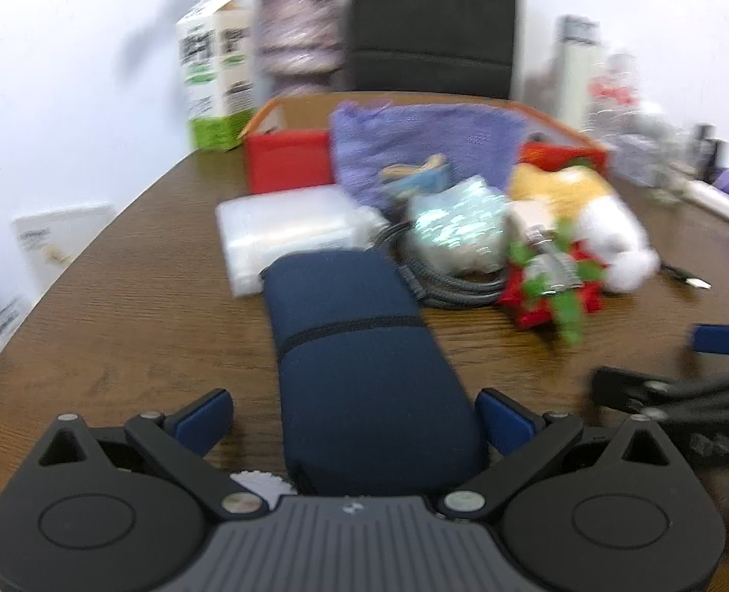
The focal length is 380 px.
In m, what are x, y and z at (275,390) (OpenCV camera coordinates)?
(-0.038, 0.041, 0.159)

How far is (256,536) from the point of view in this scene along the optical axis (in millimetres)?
49

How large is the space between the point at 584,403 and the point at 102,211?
0.950 m

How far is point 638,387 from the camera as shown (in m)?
0.122

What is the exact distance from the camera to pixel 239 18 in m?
0.388

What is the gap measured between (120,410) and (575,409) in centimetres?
20.7

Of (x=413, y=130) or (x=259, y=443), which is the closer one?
(x=259, y=443)

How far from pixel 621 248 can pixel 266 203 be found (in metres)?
0.224

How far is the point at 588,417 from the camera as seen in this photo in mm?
145

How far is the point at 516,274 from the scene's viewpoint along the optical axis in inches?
7.79

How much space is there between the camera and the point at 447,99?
0.452 m

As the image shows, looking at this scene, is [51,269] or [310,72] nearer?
[310,72]

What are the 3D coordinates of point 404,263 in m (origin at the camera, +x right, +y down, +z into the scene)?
(0.022, -0.018, 0.213)

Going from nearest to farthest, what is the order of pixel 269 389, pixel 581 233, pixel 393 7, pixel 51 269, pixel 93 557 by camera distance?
pixel 93 557 → pixel 269 389 → pixel 581 233 → pixel 393 7 → pixel 51 269

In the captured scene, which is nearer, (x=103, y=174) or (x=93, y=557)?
(x=93, y=557)

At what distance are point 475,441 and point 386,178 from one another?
0.169 m

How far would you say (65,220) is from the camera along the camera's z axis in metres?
0.728

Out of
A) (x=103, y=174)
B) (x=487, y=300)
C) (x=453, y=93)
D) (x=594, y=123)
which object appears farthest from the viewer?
(x=103, y=174)

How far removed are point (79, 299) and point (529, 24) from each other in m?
0.758

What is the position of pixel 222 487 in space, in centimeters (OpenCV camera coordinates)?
(-2.7, 3.6, 6.2)

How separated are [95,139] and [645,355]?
0.952 meters

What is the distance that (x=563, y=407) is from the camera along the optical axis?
0.150 metres

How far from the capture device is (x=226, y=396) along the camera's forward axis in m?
0.125
